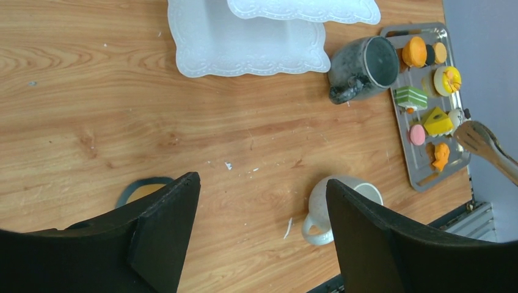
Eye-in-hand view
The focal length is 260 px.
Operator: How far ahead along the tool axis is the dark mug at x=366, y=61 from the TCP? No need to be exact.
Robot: 26 centimeters in the pointing direction.
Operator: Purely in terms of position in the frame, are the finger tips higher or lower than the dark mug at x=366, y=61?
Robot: The finger tips are lower in the frame.
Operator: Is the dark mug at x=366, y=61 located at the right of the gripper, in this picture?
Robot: Yes
